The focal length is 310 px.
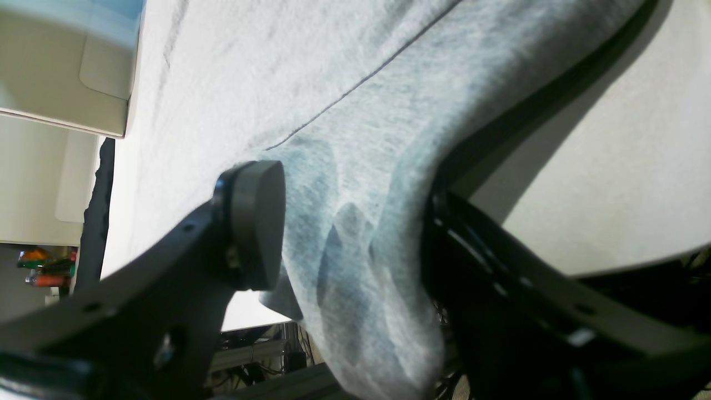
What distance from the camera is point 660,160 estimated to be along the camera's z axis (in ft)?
0.230

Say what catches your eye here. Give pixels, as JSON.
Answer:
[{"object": "sleeve fabric", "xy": [366, 183]}]

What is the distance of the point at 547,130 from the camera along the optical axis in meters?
0.083

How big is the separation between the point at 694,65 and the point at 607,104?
0.017 metres

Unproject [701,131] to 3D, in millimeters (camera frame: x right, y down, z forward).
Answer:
(77, -15, 66)

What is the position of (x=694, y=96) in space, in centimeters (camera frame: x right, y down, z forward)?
(7.6, -2.3, 6.7)

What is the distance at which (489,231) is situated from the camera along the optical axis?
72 mm

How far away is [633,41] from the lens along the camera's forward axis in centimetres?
7.6

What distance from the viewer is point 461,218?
0.076 meters

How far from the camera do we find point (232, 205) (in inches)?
3.20

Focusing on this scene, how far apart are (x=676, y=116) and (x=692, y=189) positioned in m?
0.017

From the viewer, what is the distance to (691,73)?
68 mm

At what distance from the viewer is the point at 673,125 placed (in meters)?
0.069
